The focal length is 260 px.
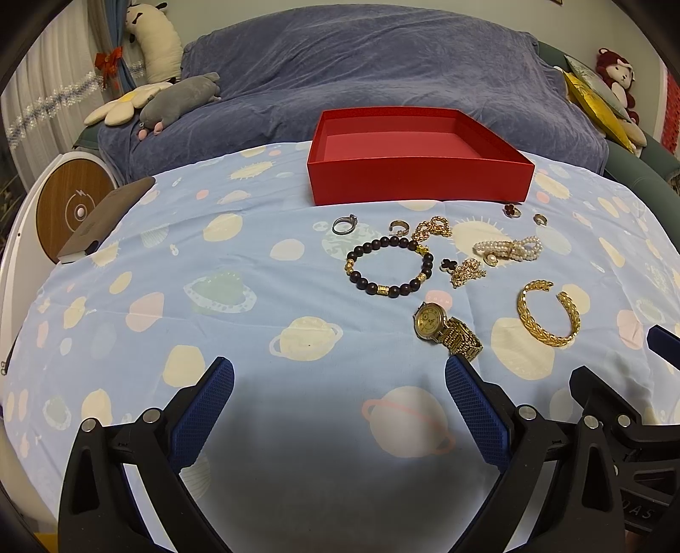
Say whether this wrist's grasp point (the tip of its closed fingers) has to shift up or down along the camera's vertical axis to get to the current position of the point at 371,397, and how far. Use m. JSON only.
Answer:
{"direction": "down", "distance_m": 0.026}

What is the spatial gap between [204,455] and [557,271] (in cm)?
30.6

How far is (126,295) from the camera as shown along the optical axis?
0.202 metres

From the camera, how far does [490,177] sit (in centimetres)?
22.1

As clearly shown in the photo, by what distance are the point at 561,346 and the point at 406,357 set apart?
12.0 cm

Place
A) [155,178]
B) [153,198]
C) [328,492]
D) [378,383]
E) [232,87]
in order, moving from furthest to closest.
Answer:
[232,87] → [155,178] → [153,198] → [378,383] → [328,492]

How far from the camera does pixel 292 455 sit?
4.55 inches

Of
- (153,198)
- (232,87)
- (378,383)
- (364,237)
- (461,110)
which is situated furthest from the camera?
(232,87)

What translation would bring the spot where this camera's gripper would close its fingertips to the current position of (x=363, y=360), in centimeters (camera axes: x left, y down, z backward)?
(-1.3, 0.9, -2.0)

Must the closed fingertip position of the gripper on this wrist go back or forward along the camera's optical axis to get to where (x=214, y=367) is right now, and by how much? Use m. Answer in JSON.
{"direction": "back", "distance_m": 0.032}

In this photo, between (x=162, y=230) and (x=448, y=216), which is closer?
(x=448, y=216)

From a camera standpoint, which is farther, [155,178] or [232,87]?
[232,87]

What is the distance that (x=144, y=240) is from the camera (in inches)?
10.06

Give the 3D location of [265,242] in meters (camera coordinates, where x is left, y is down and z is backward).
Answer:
(0.068, -0.039, -0.228)

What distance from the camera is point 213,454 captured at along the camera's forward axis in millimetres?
114

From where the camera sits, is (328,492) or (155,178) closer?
(328,492)

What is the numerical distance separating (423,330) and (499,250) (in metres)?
0.104

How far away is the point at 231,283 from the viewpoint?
19.8cm

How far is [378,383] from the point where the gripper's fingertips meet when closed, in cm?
3.1

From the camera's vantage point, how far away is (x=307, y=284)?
0.192 meters

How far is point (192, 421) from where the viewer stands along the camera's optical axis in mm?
70

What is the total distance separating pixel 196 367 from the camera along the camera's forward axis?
0.151 metres

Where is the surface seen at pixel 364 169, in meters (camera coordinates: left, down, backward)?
(-0.021, -0.106, -0.224)

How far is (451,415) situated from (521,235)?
0.629 ft

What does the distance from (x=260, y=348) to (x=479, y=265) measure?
0.576 feet

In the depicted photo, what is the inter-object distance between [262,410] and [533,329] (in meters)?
0.185

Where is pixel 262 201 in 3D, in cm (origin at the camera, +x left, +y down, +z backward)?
(8.9, -9.4, -27.4)
